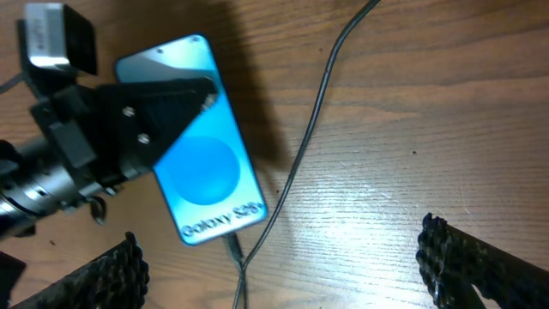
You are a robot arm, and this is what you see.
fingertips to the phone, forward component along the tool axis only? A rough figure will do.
The approach depth from the fingertips to the phone is about 12 centimeters.
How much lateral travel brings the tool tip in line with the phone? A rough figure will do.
Laterally, the phone lies away from the gripper tips by 5 centimeters left.
